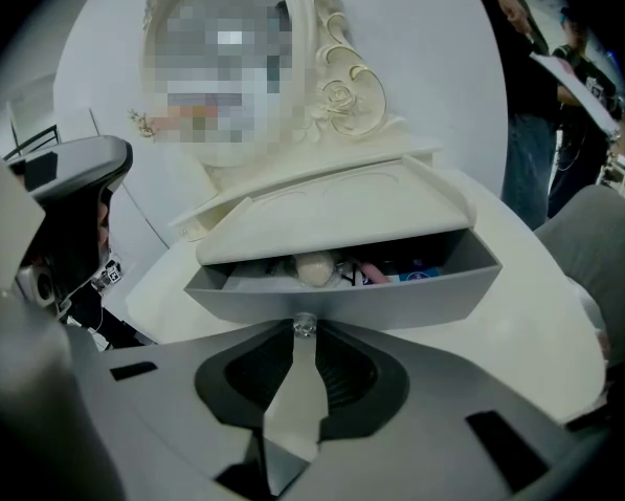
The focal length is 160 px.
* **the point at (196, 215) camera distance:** 37.3 cm
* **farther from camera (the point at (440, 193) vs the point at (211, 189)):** the point at (211, 189)
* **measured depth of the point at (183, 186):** 34.5 cm
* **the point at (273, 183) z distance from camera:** 26.3 cm
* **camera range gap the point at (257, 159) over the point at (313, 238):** 23.2 cm
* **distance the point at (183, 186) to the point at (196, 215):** 9.3 cm
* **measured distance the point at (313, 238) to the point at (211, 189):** 42.6 cm
